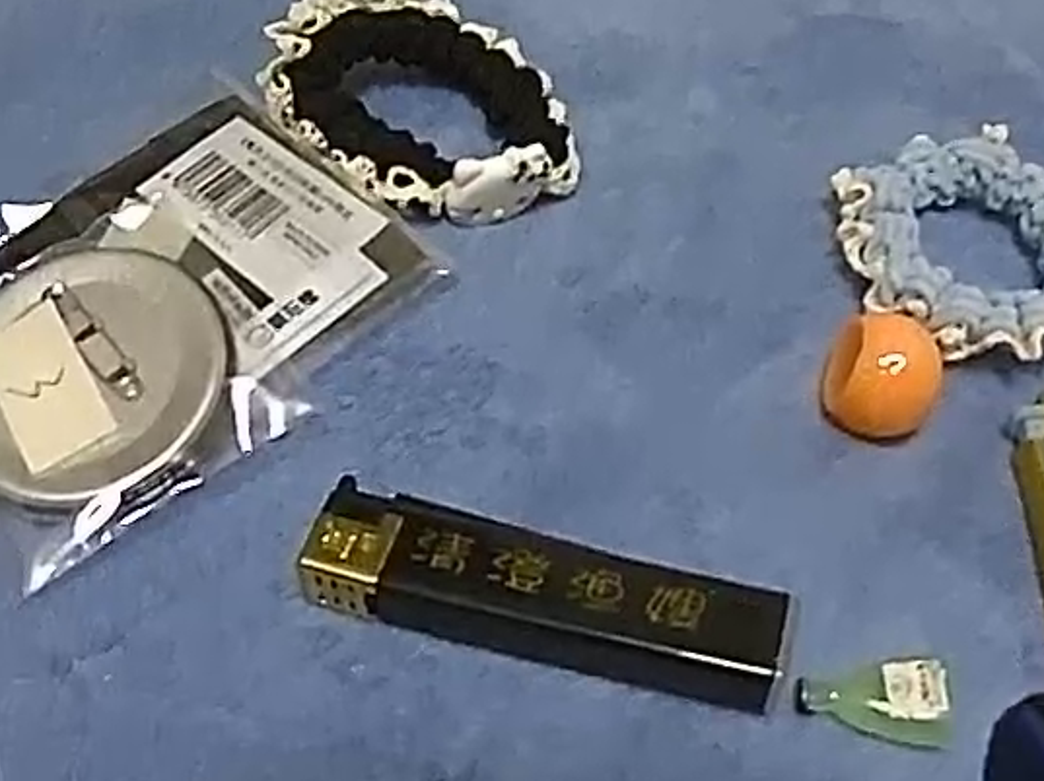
1. If you cut the picture in two and binned the half with the bagged round badge, which half, left or right, did you bin? Answer in JSON.
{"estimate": "left"}
2. Cropping steadily from the right border, which object starts losing pixels first: the orange ball or the black lighter? Answer in JSON.
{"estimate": "the orange ball"}
3. Which side of the orange ball needs a block so the bagged round badge can't slide sideways into it, right or left, from the camera's view? Answer in JSON.
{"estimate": "left"}
4. Which has fewer pixel columns between it and the image's right edge: the blue scrunchie at (974, 237) or the black scrunchie at (420, 101)? Answer in JSON.
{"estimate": "the blue scrunchie"}
5. Which way would a fan aimed from the black lighter at the blue scrunchie at (974, 237) push the air, right or left as seen by the camera? Answer in JSON.
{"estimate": "right"}
6. With a gradient filter shading the lower part of the frame, which of the black lighter or the blue scrunchie at (974, 237) receives heavier shading? Answer in JSON.
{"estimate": "the black lighter"}
